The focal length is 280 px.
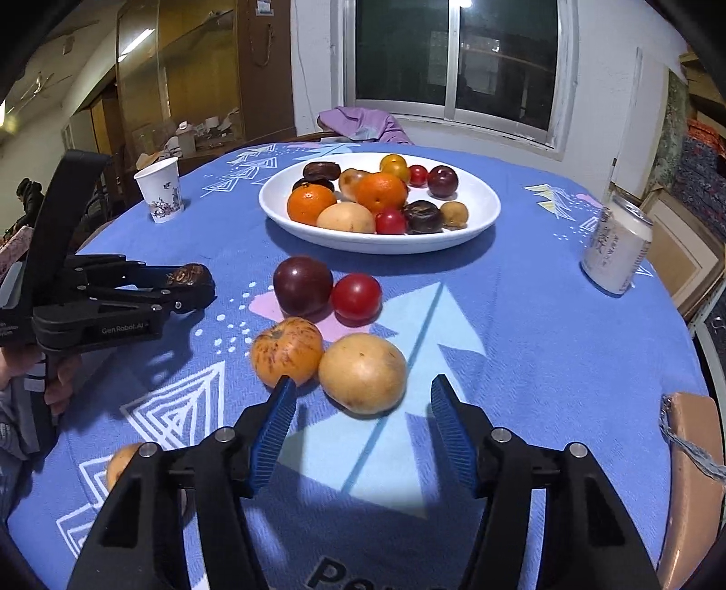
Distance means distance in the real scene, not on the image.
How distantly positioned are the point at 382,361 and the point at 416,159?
0.336 metres

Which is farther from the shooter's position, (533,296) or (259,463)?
(533,296)

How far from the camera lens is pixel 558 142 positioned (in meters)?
0.933

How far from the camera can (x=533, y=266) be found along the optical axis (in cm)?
23.2

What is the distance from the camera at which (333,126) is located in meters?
0.988

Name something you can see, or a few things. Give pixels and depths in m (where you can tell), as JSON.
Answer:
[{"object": "white oval plate", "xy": [481, 227], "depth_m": 0.206}, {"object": "brown pouch", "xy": [690, 476]}, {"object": "tan round fruit", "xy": [364, 374], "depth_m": 0.126}, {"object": "small red fruit", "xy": [356, 297], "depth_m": 0.169}, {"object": "paper cup", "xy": [160, 191], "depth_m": 0.285}, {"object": "dark red plum", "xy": [303, 286], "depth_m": 0.165}]

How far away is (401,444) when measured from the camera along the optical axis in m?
0.126

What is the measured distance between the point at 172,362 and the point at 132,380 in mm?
38

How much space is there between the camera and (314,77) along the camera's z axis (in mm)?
1050

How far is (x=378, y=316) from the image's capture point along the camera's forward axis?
0.614 ft

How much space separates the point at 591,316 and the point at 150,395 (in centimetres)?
34.6

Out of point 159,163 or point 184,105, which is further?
point 184,105

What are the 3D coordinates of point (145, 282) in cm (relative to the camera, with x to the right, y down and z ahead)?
(-18.1, -2.2, 17.8)

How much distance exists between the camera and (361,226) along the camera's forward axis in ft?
0.675

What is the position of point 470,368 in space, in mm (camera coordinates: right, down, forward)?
(63, 35, 157)

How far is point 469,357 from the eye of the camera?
163mm

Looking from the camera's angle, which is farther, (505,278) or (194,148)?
(194,148)

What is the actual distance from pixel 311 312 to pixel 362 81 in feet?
5.121
